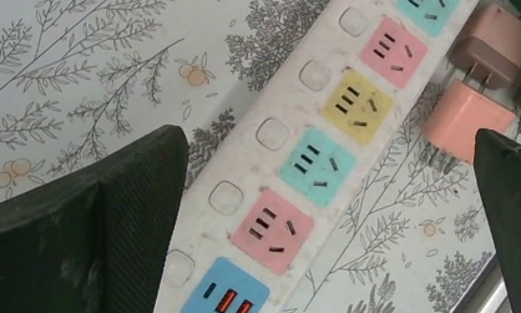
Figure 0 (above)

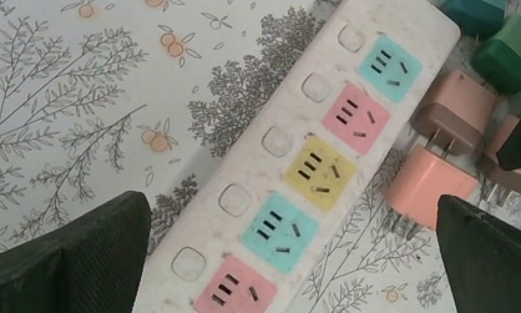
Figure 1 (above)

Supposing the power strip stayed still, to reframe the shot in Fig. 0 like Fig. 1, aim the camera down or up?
up
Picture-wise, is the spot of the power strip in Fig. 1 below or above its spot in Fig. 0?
below
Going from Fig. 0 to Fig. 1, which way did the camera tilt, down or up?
up
